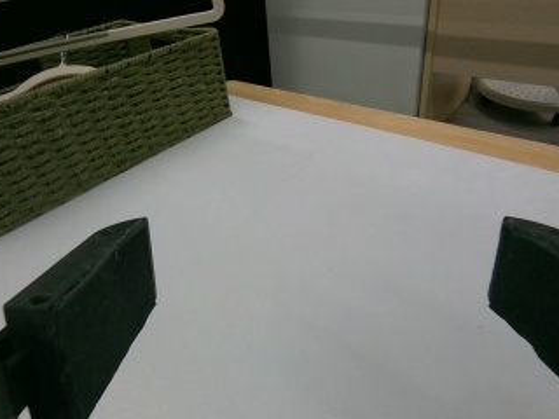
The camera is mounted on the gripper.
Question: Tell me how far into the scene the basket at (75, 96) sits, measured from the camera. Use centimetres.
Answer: 40.1

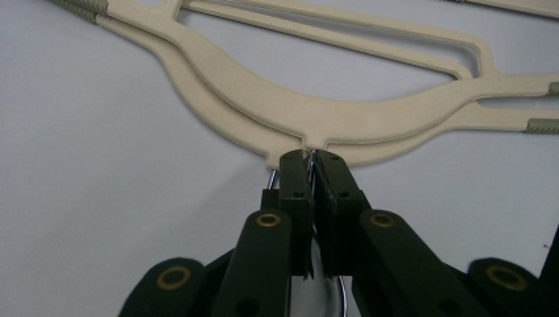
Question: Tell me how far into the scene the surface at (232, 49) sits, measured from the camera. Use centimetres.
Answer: 13.3

